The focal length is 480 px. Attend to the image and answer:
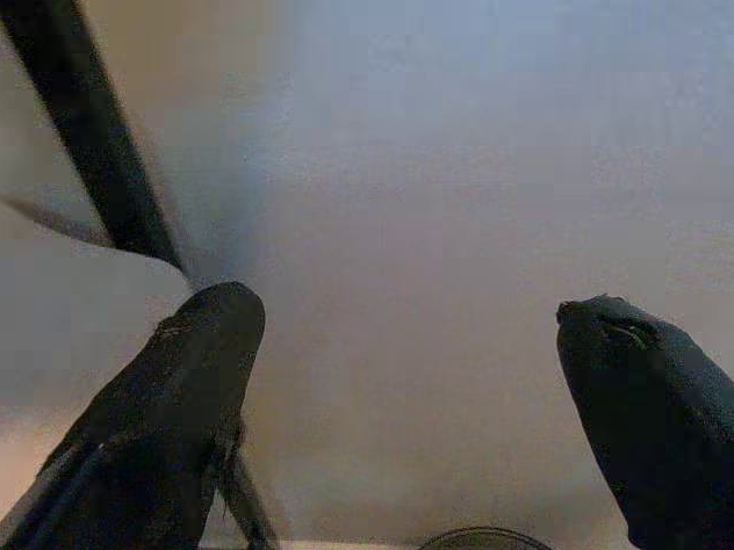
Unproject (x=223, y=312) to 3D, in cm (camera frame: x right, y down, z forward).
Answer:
(-2.6, 0.7, 8.5)

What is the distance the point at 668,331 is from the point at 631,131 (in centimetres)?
18.9

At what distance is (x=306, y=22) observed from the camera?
201 millimetres

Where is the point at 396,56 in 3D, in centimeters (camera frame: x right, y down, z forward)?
(1.3, -9.7, 20.9)

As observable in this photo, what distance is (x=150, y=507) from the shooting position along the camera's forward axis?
0.201ft

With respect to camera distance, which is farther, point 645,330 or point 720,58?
point 720,58

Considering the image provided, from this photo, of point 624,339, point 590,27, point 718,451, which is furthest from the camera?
point 590,27

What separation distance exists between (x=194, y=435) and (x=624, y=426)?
0.07 meters

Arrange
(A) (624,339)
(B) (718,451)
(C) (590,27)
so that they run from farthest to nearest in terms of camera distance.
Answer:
(C) (590,27) → (A) (624,339) → (B) (718,451)

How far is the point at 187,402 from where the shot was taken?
67mm

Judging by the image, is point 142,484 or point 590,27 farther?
point 590,27

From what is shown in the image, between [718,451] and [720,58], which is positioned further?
[720,58]

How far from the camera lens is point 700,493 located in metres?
0.06

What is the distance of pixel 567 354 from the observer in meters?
0.09

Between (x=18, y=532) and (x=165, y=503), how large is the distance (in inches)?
0.63

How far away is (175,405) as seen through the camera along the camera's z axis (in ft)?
0.21

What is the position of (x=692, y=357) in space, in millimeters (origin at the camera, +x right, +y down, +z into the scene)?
(49, 12, 70)

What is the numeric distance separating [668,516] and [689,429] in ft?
0.05

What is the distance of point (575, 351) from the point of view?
0.09m

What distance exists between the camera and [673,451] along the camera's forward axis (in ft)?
0.22

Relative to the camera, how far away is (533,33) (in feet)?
0.65

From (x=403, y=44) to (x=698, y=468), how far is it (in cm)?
19.3
